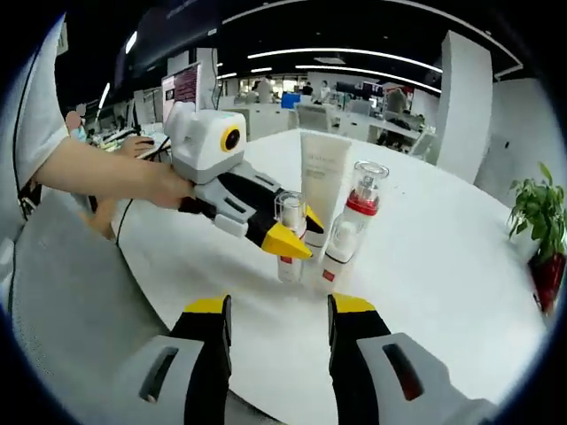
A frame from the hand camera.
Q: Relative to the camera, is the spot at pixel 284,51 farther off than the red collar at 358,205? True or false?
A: true
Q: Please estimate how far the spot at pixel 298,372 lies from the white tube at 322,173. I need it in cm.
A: Best guess: 23.4 cm.
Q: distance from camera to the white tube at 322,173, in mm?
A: The depth is 212 mm.
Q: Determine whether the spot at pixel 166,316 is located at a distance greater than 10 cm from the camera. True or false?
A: true
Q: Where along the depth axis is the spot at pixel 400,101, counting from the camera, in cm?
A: Looks like 280.2 cm.
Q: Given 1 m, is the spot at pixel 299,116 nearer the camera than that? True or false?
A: false
